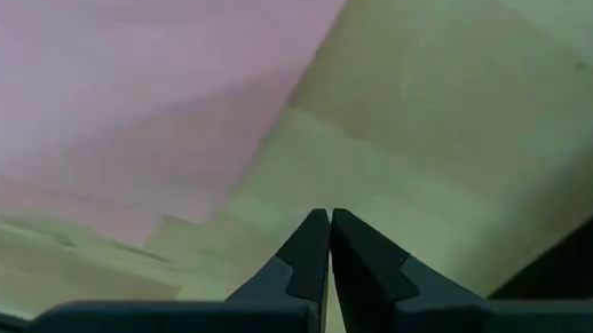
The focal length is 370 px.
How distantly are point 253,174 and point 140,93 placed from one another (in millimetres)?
40

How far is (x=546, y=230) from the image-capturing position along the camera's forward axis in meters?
0.127

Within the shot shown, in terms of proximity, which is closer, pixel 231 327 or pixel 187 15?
pixel 231 327

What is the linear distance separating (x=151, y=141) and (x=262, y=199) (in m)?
0.038

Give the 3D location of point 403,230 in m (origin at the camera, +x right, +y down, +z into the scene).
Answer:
(0.037, 0.022, 0.128)

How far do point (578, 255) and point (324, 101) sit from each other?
10.6 cm

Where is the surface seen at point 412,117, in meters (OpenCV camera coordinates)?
(0.032, -0.014, 0.103)

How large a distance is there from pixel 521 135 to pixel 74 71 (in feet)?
0.408

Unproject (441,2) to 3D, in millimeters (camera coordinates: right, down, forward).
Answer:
(33, -37, 84)

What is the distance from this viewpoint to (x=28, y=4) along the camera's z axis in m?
0.088

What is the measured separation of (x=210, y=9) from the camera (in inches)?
3.42

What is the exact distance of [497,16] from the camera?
0.085m

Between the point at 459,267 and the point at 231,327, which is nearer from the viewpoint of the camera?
the point at 231,327

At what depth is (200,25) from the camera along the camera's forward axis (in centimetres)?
8.9

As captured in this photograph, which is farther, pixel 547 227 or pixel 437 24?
pixel 547 227

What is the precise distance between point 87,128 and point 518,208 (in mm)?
137

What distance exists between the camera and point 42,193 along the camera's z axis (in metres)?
0.121

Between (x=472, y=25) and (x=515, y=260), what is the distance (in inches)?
3.66

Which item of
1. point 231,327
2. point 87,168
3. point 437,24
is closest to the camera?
point 231,327

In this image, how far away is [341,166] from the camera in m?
0.113

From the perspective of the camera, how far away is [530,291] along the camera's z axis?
13.9cm

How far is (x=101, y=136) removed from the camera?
109mm

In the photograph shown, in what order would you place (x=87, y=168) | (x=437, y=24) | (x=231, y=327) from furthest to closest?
(x=87, y=168), (x=437, y=24), (x=231, y=327)
